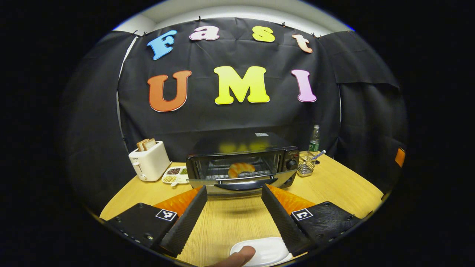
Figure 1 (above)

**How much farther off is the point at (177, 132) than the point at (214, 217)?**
Close to 0.379 m.

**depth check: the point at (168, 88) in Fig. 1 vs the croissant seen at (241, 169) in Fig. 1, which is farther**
the point at (168, 88) in Fig. 1

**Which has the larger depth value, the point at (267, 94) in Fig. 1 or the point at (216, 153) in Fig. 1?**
The point at (267, 94) in Fig. 1, I'd say.

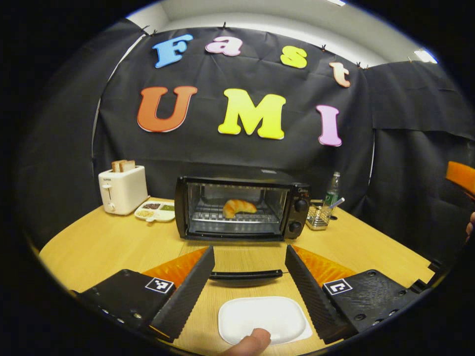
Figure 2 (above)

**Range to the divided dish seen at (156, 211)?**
0.468 m.

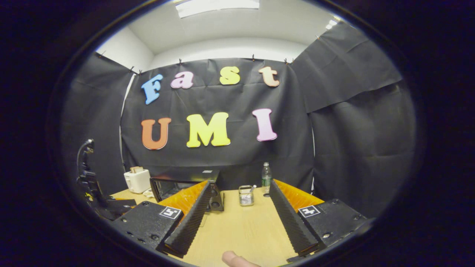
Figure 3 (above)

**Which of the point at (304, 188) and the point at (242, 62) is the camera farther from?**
The point at (242, 62).

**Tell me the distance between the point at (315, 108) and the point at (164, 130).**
About 1.339 m apart.

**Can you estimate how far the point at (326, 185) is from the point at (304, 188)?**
approx 0.235 m

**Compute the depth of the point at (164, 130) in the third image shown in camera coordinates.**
Its depth is about 0.881 m.

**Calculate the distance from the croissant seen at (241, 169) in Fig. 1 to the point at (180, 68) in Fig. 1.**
Around 0.718 m.

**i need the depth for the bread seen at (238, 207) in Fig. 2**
About 0.417 m from the camera.

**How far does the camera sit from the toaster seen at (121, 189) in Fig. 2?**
Maybe 0.397 m.

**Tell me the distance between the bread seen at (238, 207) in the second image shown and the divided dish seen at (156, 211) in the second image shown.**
Straight line: 0.285 m.

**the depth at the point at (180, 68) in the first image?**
0.559 m, roughly.

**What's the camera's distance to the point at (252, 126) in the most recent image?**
The point at (252, 126) in the most recent image sits about 0.962 m away.

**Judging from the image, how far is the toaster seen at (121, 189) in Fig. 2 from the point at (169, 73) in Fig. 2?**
approx 0.694 m

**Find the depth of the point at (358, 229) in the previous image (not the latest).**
It's 0.430 m away.

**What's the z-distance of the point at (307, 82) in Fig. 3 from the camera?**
0.909 m or so.

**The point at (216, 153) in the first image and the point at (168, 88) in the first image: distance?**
They're about 0.581 m apart.

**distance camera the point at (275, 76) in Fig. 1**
Maybe 0.639 m.

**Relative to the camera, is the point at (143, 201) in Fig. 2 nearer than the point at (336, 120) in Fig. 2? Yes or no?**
Yes.

